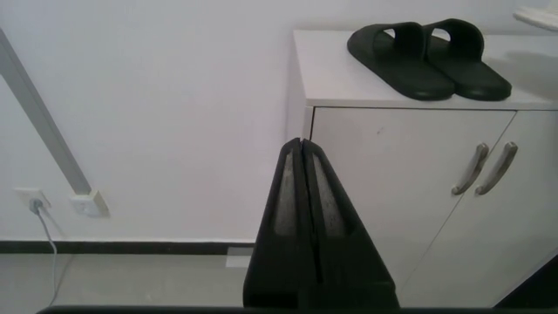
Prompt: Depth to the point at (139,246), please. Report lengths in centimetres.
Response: 102.1 centimetres from the camera.

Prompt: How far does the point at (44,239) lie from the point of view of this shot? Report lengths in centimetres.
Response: Roughly 101.0 centimetres from the viewpoint.

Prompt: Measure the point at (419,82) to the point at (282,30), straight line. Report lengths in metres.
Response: Around 0.342 metres, point to point.

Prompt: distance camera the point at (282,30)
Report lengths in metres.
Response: Maybe 0.600 metres.

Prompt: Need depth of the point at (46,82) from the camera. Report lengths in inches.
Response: About 25.6 inches from the camera.

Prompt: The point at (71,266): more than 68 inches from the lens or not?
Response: no

